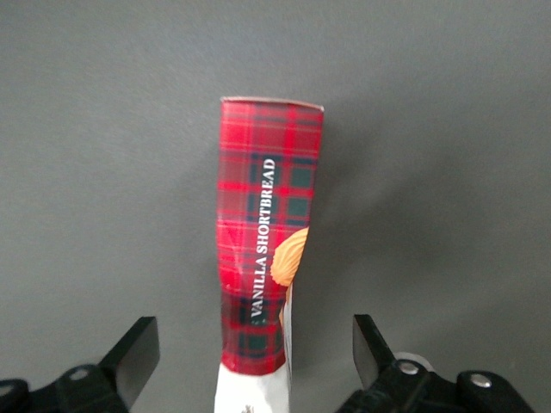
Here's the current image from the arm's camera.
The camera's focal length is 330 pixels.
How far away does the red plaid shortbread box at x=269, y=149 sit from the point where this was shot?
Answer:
~12.7 centimeters
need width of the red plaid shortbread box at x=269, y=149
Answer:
~3.6 centimeters
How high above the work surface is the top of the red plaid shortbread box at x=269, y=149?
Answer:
~10.6 centimeters
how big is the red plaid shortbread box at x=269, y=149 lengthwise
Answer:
~11.9 centimeters
